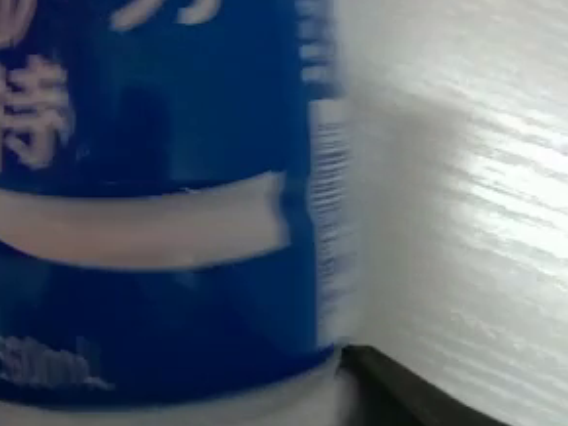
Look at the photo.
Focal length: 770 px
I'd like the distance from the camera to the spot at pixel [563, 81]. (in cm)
14 cm.

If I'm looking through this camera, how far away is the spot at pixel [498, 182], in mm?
146 mm.

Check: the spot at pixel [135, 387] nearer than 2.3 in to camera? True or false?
False.

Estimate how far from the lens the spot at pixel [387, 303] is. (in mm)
151 mm.

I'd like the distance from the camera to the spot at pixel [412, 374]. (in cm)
12 cm.

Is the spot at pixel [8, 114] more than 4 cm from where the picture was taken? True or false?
True.

